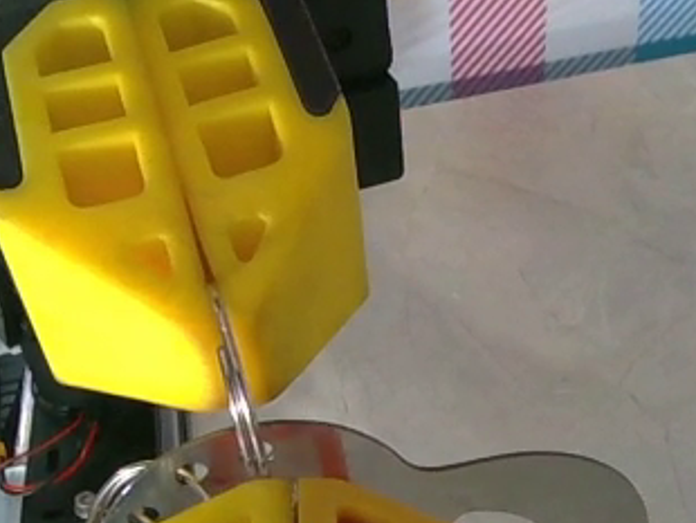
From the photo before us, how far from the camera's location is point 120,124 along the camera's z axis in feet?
0.376

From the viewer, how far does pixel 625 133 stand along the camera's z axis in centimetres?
67.0

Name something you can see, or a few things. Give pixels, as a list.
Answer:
- keyring (234, 373)

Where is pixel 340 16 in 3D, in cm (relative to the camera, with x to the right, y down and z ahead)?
(-0.2, -4.8, 17.1)

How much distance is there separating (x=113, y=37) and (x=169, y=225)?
0.036 meters

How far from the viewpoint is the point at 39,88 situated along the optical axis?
11.8cm

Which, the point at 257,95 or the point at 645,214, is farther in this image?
the point at 645,214

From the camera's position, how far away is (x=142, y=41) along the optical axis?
0.411 ft

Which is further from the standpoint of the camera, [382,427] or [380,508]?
[382,427]

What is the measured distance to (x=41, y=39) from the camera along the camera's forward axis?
0.407ft

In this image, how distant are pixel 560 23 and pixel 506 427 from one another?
1.477ft

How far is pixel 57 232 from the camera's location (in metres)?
0.105

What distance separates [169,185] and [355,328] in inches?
16.66

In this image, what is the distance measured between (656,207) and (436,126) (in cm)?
18.8

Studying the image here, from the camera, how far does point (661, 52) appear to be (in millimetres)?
825

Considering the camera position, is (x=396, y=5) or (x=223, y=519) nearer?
(x=223, y=519)

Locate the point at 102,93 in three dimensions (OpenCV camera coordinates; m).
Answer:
(-0.034, -0.024, 0.120)

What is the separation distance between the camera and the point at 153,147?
113 mm
